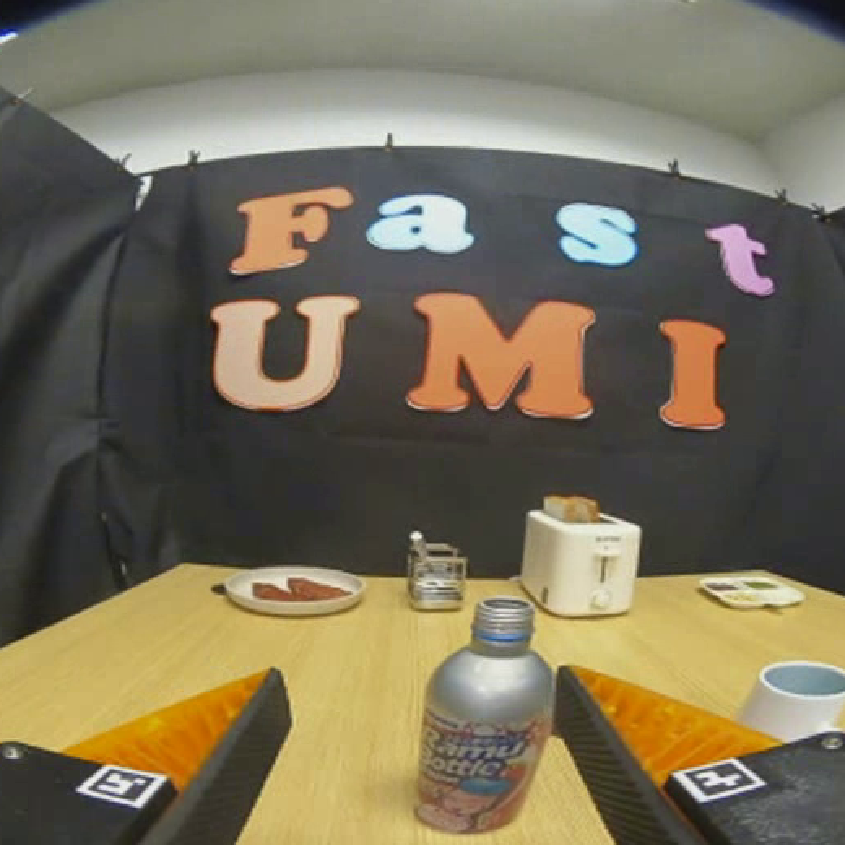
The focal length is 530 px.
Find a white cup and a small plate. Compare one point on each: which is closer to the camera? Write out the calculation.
White cup: at (777, 701), depth ≈ 23.3 cm
Small plate: at (280, 574), depth ≈ 82.4 cm
Compare the depths: 23.3 < 82.4
Closer: white cup
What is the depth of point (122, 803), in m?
0.064
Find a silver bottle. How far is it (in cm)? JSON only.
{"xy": [496, 684], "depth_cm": 22.3}
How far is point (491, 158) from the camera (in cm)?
82.1
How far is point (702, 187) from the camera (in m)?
0.794
